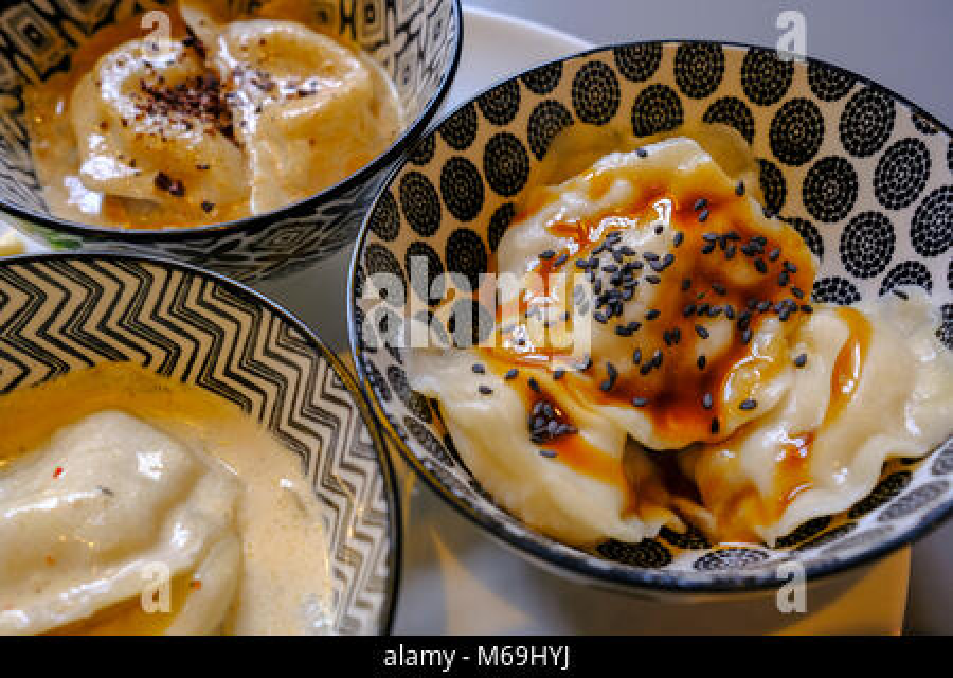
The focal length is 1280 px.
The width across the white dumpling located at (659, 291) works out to 6.1 centimeters.
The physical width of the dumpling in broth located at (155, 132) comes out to 4.3 centimeters.
